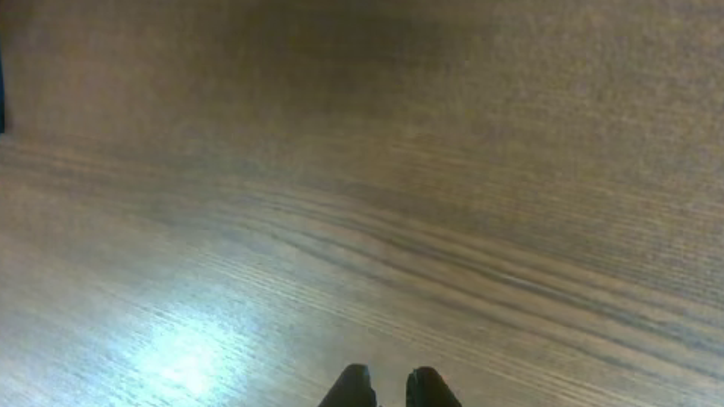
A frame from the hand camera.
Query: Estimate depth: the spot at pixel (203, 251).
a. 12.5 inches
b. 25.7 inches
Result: a
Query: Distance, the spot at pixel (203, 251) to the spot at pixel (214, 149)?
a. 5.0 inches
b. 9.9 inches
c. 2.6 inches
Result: c
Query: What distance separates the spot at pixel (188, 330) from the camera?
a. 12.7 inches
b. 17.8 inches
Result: a
